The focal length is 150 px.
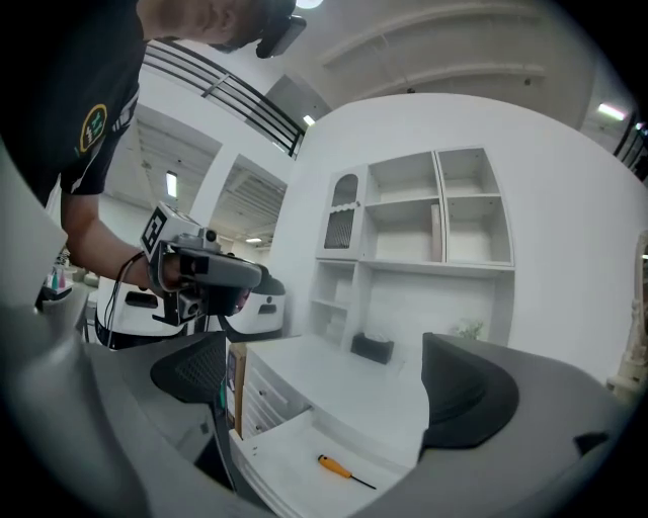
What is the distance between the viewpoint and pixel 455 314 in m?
0.63

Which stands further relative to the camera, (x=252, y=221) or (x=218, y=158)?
(x=252, y=221)

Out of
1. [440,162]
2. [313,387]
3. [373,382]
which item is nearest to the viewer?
[313,387]

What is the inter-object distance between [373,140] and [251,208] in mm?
2651

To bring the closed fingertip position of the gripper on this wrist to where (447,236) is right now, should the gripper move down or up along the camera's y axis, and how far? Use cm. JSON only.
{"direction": "up", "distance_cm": 15.7}

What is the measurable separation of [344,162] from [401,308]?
1405mm

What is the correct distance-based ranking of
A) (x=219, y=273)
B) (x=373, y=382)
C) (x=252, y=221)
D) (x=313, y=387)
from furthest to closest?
(x=252, y=221)
(x=373, y=382)
(x=313, y=387)
(x=219, y=273)

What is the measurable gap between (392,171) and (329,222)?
55.0 centimetres

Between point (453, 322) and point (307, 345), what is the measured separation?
2.579 ft

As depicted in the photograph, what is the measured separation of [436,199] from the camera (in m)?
0.60

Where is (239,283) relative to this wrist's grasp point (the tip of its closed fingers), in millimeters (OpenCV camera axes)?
(-84, -28, 47)

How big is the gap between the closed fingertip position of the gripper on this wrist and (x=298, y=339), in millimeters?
842

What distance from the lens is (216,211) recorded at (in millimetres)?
3293

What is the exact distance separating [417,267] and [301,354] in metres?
0.69

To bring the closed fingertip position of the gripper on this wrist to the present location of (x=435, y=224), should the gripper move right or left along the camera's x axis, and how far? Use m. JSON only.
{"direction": "right", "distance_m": 0.515}

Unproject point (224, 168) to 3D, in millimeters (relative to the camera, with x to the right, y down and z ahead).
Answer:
(-1029, -962, 1298)

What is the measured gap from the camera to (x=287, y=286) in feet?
4.77

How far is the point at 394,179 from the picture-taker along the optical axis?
0.95 metres

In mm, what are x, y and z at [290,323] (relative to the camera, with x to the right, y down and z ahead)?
(-297, 568, 1313)

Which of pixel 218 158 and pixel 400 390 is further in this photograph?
pixel 218 158

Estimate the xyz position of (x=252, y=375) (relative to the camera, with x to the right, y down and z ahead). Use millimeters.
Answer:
(-318, 523, 562)

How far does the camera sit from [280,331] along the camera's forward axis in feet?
4.05

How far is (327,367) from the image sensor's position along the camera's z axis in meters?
0.58

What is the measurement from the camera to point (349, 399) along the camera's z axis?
1.282 feet

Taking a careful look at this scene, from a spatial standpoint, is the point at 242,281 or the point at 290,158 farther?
the point at 290,158

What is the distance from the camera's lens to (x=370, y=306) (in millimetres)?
923

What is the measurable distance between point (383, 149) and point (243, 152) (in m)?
1.49
